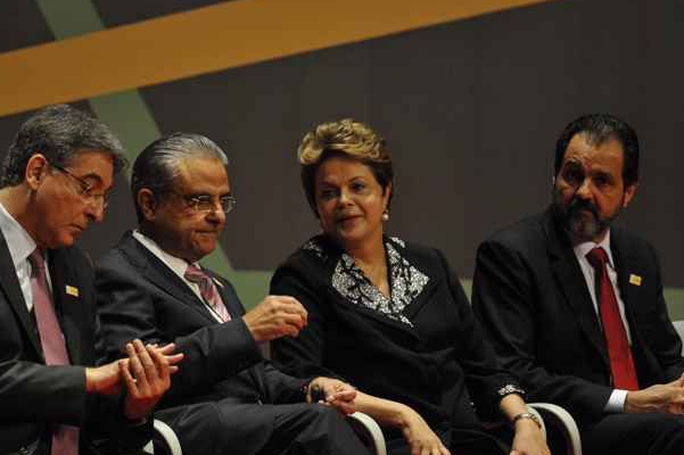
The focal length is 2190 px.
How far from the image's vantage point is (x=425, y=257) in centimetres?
793

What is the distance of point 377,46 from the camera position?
1049cm

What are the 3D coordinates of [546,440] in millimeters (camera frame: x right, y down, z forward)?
(733, 764, 7843)

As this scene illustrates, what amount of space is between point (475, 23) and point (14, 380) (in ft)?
16.5

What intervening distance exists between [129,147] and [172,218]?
3.83 m

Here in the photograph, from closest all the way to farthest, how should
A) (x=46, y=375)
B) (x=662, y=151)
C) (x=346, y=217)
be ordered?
1. (x=46, y=375)
2. (x=346, y=217)
3. (x=662, y=151)

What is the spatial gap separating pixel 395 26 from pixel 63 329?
176 inches

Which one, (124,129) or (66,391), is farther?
(124,129)

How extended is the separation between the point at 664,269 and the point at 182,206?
10.9 ft

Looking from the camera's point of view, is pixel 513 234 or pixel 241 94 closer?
pixel 513 234

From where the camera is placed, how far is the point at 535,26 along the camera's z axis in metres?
10.0

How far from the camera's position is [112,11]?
35.9 ft

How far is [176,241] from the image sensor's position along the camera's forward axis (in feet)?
23.4

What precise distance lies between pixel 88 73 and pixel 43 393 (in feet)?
18.0

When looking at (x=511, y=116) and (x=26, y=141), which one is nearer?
(x=26, y=141)

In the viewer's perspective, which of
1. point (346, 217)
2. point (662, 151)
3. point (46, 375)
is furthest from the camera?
point (662, 151)

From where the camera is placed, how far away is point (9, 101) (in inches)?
440

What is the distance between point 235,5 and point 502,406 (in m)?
3.75

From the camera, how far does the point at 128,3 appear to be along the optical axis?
10931 millimetres

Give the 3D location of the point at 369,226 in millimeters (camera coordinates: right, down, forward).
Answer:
(95, -2, 7621)

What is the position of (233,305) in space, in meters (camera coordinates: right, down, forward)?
(-0.37, 0.27, 7.51)

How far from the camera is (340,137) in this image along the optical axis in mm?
7617

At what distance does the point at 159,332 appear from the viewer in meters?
6.69
